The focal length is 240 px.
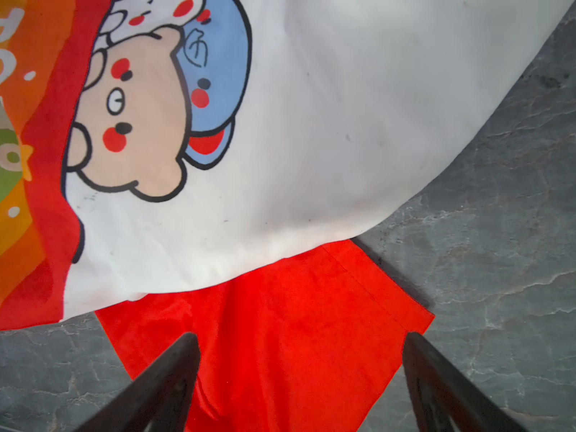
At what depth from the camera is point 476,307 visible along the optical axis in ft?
0.542

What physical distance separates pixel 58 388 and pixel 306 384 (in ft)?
0.989

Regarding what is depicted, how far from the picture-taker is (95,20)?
6.29 inches

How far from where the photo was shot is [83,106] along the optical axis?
141 millimetres

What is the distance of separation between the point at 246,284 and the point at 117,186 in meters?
0.108

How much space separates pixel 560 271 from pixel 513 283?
0.027 m

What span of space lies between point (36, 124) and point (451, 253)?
0.894 ft

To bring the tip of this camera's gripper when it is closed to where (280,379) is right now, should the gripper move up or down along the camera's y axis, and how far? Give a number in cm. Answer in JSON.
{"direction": "down", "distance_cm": 7.3}

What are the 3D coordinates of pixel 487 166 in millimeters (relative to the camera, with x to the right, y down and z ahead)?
(128, -30, 148)

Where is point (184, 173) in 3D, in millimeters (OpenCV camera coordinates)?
(-56, -22, 136)

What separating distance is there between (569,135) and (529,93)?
33mm

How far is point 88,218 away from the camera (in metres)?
0.144

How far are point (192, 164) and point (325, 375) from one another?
0.172 m

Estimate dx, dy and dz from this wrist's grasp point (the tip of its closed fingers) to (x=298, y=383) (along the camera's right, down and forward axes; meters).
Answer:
(0.005, 0.075, 0.097)

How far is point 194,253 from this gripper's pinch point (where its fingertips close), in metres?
0.082

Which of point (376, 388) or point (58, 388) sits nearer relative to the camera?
point (376, 388)

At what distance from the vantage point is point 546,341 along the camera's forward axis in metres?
0.157

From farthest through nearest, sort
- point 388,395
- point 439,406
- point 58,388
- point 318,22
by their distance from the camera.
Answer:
point 58,388, point 388,395, point 318,22, point 439,406

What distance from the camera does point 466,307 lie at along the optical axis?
0.167 m

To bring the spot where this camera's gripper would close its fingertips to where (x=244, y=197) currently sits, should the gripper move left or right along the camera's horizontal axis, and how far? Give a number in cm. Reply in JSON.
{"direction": "left", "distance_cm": 2.8}

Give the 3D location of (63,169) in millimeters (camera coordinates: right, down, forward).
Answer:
(-125, -24, 141)

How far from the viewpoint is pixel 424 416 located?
0.262 ft

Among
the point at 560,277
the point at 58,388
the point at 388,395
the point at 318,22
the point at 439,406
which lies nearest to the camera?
the point at 439,406

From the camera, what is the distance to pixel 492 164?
0.147 meters

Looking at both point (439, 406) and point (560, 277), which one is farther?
point (560, 277)

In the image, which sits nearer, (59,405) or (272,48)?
(272,48)

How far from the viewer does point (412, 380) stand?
8.7 cm
